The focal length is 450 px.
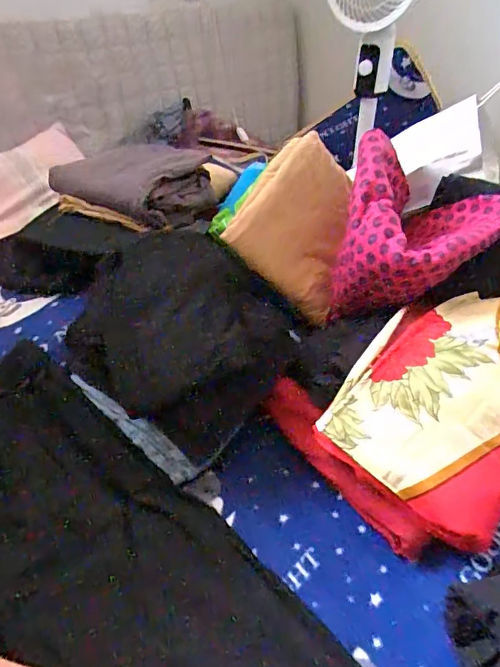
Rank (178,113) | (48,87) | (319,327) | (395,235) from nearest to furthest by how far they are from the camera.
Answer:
(395,235)
(319,327)
(48,87)
(178,113)

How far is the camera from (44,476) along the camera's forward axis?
604mm

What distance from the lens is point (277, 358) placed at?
0.716m

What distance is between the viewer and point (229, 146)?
154.0 cm

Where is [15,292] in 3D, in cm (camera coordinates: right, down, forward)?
(-45.3, -7.9, 87.3)

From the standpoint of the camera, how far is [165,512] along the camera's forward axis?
1.905ft

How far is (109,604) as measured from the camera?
1.716 feet

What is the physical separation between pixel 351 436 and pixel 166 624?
299mm

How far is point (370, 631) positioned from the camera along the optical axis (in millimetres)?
481

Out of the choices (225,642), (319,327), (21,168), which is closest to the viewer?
(225,642)

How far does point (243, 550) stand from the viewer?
21.67 inches

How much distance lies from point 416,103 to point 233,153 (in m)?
0.587

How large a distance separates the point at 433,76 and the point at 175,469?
1.465 meters

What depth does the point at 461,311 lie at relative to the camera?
27.36 inches

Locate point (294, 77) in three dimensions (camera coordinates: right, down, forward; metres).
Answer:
(0.164, -0.940, 1.662)

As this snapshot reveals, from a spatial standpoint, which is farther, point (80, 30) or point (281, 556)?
point (80, 30)

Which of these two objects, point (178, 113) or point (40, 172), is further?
point (178, 113)

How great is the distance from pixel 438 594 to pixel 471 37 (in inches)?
58.50

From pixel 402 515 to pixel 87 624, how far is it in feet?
1.244

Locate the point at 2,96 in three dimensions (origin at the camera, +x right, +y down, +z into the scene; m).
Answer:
(-0.732, -0.701, 1.337)

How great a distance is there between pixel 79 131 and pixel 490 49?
126.9 cm

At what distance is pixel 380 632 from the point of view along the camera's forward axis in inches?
18.89
